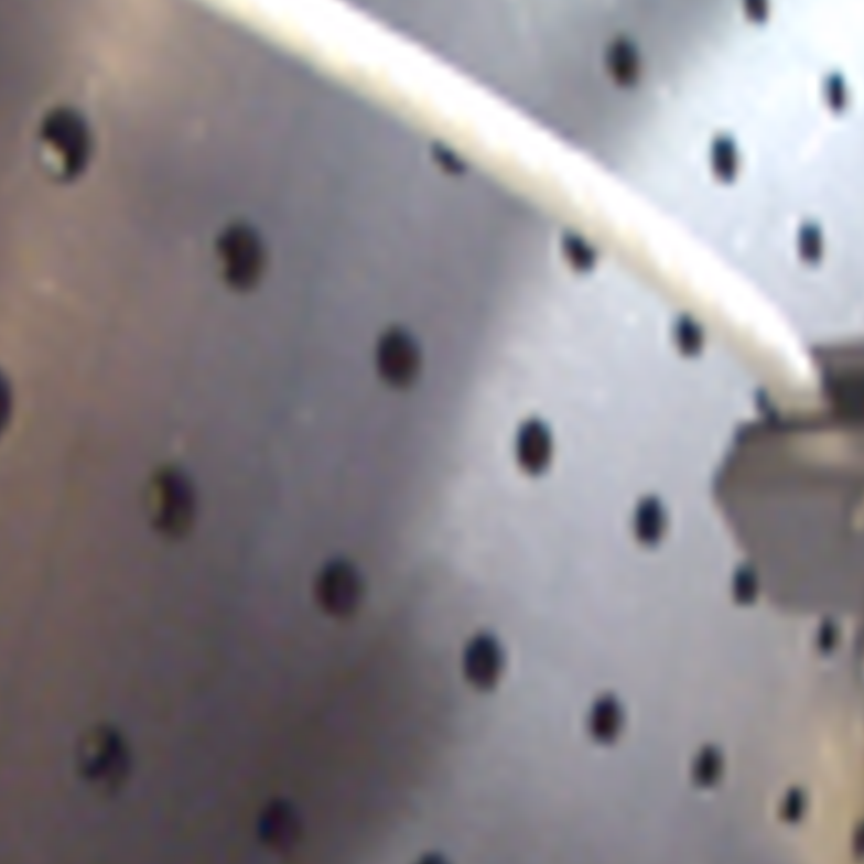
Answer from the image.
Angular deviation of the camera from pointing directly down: 32°
